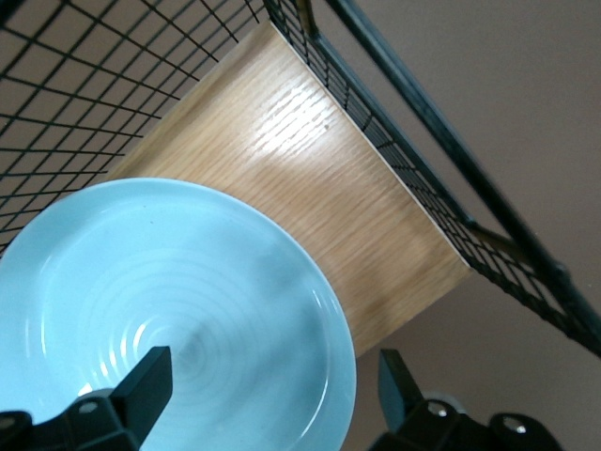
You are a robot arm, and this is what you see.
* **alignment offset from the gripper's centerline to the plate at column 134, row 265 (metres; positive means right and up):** (-0.072, 0.039)
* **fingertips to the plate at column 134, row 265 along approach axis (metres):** 0.020
